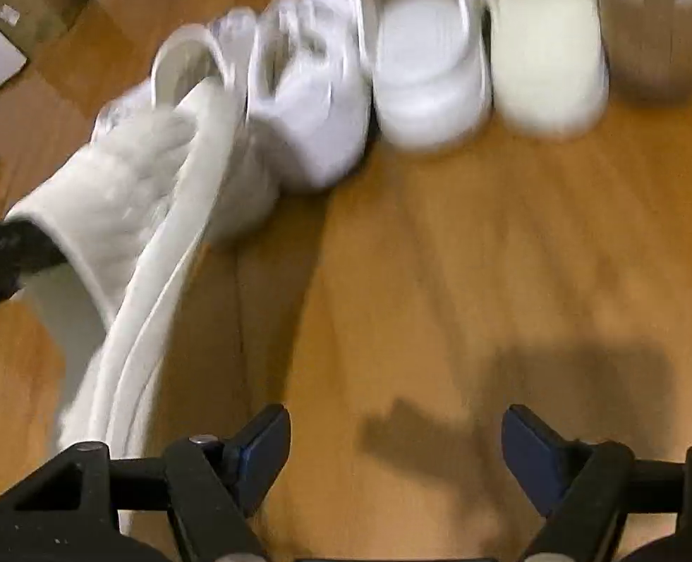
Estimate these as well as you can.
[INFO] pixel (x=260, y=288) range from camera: 37.3 centimetres.
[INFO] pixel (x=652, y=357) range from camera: 24.6 centimetres.
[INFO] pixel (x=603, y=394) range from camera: 24.9 centimetres.
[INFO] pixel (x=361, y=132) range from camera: 37.4 centimetres.
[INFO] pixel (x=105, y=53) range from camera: 74.4 centimetres.
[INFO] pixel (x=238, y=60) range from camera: 38.5 centimetres.
